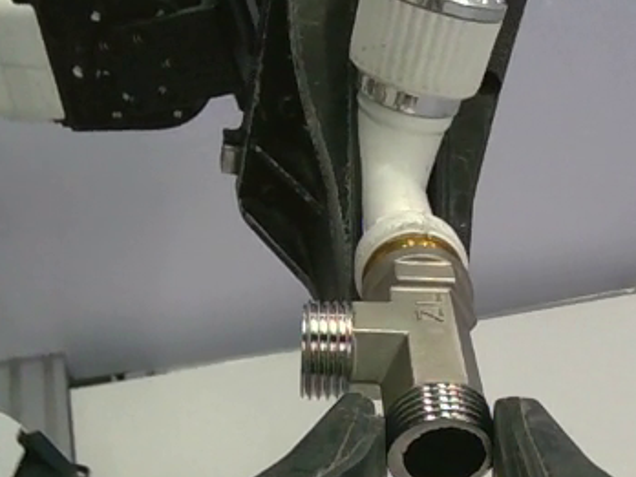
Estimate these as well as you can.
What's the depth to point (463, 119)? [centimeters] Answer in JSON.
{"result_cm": 23}
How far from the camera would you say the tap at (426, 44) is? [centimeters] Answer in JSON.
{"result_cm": 20}
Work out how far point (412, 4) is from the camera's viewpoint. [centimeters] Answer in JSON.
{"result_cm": 20}
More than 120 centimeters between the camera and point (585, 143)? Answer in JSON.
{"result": false}
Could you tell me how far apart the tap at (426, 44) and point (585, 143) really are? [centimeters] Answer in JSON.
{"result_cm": 72}
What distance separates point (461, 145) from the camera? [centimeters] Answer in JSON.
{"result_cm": 23}
